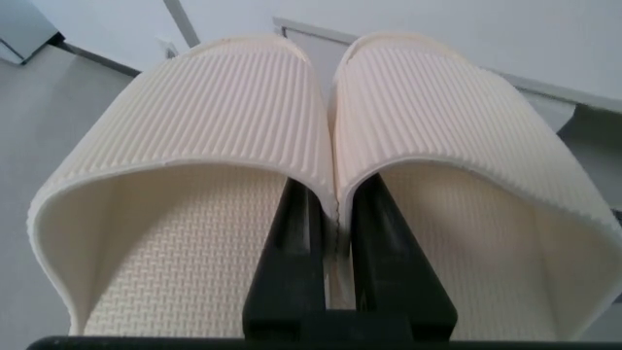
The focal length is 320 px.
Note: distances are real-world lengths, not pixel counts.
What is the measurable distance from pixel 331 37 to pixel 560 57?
0.662 ft

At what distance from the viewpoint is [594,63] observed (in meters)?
0.26

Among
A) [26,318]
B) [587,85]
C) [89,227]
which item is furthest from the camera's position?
[26,318]

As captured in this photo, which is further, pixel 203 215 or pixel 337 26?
pixel 337 26

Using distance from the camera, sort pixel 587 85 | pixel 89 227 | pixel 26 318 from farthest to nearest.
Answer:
1. pixel 26 318
2. pixel 587 85
3. pixel 89 227

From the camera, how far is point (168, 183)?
149 millimetres

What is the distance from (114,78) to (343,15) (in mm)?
1630

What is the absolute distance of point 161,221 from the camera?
14.4 cm

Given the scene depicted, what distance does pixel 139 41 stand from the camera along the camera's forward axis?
1262mm

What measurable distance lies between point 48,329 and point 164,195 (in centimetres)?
141.8

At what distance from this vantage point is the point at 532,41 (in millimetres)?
280

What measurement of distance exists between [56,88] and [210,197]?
1.95 metres

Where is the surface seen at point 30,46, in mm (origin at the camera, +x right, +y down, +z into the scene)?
(-1458, -670, 1668)

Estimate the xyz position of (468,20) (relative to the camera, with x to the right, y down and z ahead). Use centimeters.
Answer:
(15.3, -14.6, 30.3)

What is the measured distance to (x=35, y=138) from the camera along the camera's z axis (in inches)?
58.89

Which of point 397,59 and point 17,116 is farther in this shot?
point 17,116

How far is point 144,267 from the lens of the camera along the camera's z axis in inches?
5.26

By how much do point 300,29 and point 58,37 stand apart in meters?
2.06

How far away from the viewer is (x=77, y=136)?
1.47 m

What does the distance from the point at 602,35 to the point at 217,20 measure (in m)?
0.89

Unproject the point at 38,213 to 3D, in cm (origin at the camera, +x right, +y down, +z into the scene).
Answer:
(-8.6, 1.3, 10.2)

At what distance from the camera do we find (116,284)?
0.13m

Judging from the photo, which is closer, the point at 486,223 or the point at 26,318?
the point at 486,223
